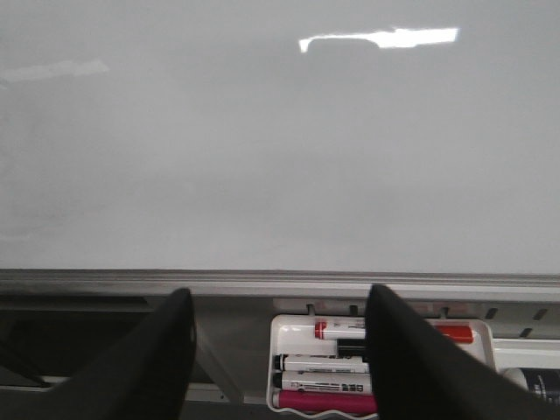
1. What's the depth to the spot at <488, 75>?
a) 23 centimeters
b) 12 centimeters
a)
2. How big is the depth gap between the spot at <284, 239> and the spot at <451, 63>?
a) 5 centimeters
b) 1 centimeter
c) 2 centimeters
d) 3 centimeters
a)
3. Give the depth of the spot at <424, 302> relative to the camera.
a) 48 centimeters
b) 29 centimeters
b)
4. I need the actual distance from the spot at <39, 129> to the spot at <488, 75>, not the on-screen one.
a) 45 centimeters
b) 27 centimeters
b)
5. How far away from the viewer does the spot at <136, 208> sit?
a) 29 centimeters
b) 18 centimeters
a)
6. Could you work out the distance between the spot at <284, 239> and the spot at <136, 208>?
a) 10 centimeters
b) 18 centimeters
a)
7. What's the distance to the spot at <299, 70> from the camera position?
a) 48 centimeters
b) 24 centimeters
b)
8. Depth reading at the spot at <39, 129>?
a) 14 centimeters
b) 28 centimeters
b)
